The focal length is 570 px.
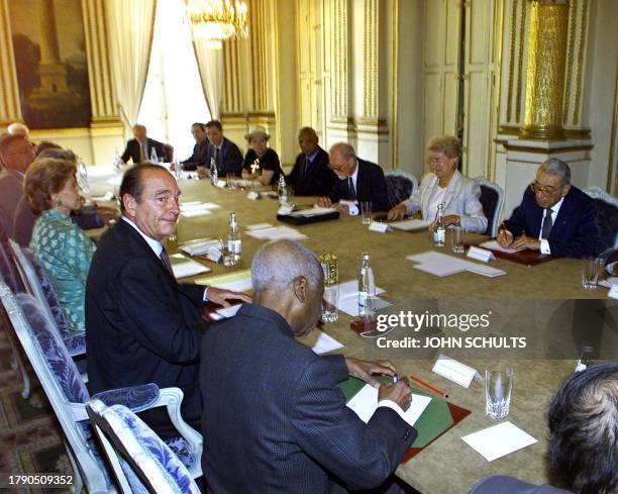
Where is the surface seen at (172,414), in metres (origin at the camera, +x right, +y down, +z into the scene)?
(-0.49, 0.60, 2.03)

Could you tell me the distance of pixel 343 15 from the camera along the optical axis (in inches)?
326

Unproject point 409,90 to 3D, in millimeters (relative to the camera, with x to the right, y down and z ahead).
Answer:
(1392, -2168, 7887)

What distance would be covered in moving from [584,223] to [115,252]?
246cm

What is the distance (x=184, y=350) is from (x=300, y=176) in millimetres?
3815

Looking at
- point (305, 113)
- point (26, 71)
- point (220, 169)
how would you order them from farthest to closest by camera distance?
point (305, 113) → point (26, 71) → point (220, 169)

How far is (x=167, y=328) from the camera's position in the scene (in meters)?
2.02

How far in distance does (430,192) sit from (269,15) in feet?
23.2

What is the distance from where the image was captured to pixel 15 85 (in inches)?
335

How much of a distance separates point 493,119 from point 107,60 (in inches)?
244

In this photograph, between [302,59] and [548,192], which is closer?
[548,192]

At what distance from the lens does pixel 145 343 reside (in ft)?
6.81

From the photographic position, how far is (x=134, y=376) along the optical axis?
7.00 ft

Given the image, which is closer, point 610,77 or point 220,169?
point 610,77

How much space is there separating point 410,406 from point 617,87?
17.2 feet

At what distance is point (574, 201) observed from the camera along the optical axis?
3.17 m

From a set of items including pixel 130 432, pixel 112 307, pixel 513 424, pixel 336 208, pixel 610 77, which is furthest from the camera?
pixel 610 77

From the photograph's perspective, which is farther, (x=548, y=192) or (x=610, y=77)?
(x=610, y=77)

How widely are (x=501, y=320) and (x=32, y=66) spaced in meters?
8.58

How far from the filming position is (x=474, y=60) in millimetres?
6820

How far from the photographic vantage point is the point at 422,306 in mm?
2438

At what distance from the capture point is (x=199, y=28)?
23.3 ft

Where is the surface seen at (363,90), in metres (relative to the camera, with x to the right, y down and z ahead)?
(0.78, -2.25, 8.20)
